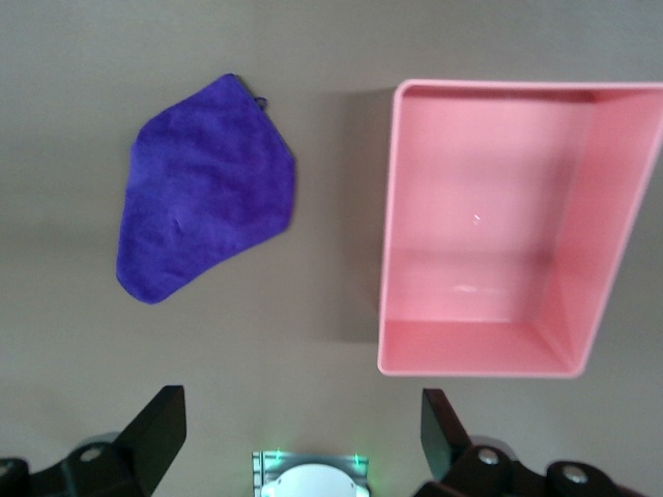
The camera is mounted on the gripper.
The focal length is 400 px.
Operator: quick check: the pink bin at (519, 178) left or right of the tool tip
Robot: right
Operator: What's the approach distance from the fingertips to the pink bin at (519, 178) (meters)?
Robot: 0.316
